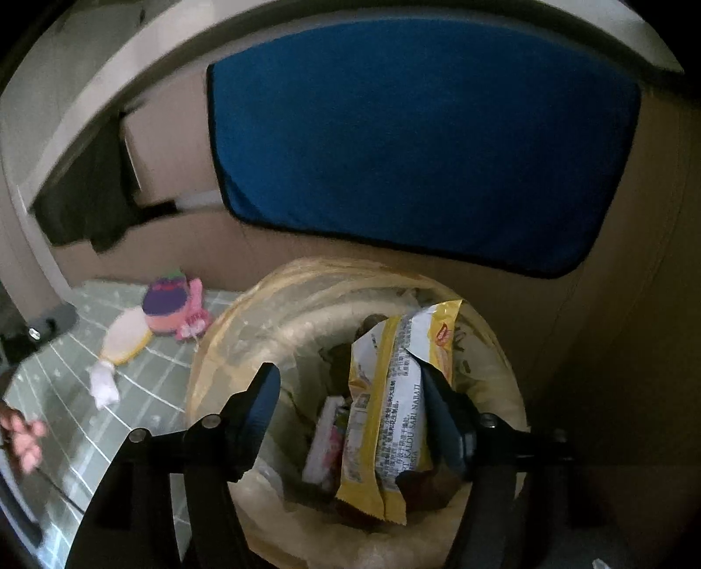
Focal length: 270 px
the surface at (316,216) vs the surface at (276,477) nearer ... surface at (276,477)
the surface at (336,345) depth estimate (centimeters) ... 25
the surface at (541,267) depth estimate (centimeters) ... 21
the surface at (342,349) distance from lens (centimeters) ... 25
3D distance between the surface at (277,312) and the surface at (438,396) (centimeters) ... 16
